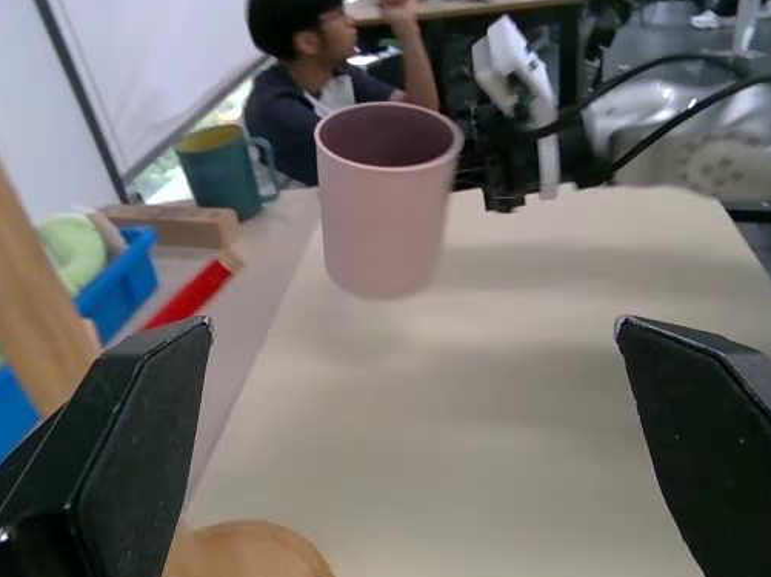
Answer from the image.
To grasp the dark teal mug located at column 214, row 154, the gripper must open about 10.5 centimetres.
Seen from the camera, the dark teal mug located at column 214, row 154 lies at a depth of 70.0 centimetres.
